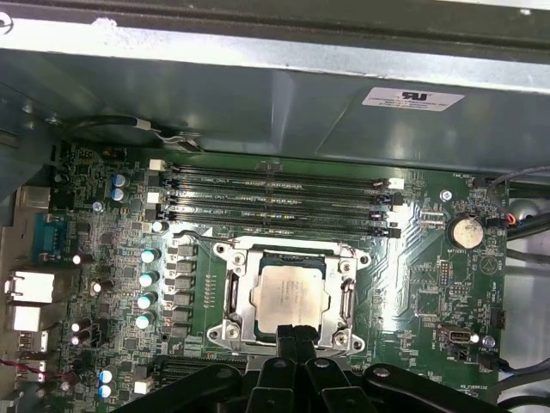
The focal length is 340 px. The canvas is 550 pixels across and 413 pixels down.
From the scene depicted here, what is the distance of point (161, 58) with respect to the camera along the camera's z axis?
75mm

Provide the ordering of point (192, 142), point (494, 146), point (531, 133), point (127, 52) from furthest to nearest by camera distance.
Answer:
point (192, 142) > point (494, 146) > point (531, 133) > point (127, 52)

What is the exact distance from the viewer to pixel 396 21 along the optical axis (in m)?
0.075

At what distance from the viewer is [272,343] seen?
21.3cm

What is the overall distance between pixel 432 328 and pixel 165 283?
0.178m

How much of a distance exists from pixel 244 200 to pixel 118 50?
0.496 feet

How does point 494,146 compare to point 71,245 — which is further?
point 71,245

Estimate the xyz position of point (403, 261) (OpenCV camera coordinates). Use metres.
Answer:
(0.086, 0.034, 0.225)

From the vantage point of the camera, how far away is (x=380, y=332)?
22.3 centimetres

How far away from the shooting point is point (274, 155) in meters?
0.224

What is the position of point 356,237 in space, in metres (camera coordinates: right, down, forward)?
(0.055, 0.018, 0.225)

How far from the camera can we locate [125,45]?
75 millimetres

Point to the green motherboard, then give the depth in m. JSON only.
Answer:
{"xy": [429, 283], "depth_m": 0.225}

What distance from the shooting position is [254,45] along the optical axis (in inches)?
2.98

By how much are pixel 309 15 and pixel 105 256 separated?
20.2 centimetres

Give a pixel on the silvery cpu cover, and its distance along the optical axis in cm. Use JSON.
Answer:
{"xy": [236, 292], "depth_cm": 21.8}

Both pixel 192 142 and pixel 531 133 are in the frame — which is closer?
pixel 531 133

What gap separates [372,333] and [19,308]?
21.3cm

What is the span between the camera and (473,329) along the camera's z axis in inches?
8.84
